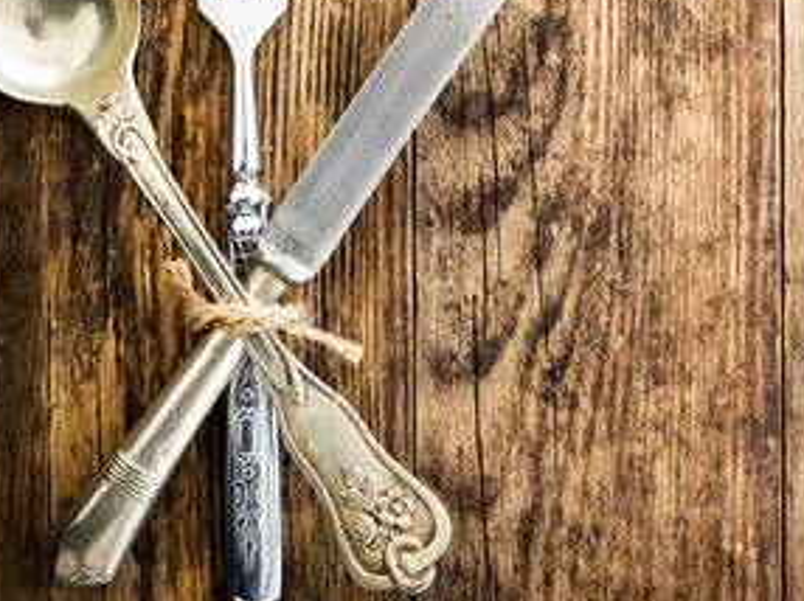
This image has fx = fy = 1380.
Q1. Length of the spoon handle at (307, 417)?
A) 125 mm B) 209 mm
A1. A) 125 mm

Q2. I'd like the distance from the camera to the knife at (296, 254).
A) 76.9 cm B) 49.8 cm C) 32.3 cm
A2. C) 32.3 cm

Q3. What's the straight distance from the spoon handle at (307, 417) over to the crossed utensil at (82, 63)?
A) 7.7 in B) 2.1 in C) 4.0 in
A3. C) 4.0 in

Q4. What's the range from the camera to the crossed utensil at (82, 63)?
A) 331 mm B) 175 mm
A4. A) 331 mm

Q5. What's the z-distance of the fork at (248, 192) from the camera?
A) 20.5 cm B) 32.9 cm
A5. B) 32.9 cm

